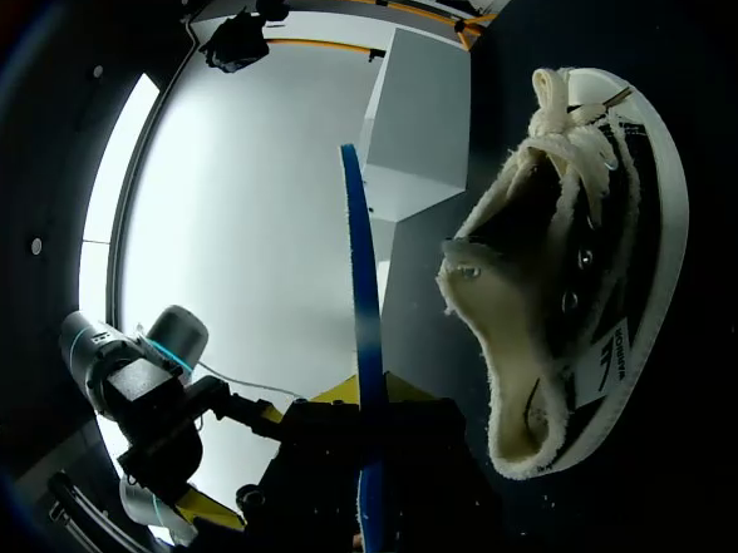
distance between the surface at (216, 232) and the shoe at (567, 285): 5.7 feet.
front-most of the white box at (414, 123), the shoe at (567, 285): The shoe.
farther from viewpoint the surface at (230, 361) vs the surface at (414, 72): The surface at (230, 361).
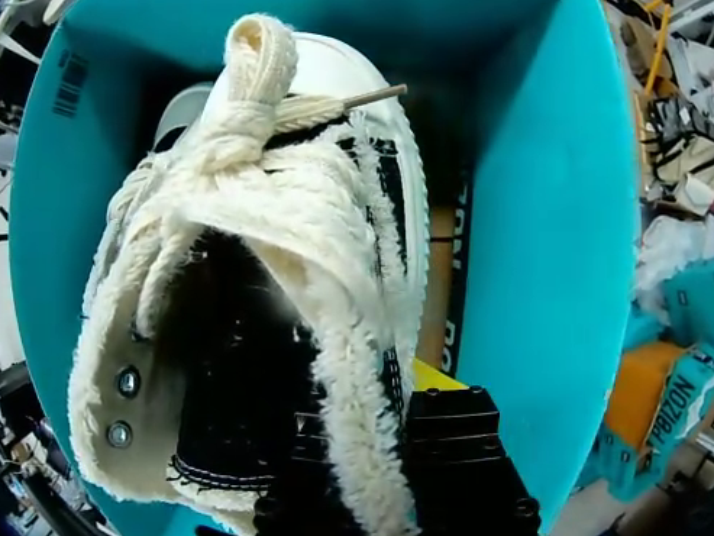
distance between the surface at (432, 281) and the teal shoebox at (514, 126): 0.4 feet.
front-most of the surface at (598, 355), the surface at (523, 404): The surface at (598, 355).
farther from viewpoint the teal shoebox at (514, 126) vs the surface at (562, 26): The teal shoebox at (514, 126).
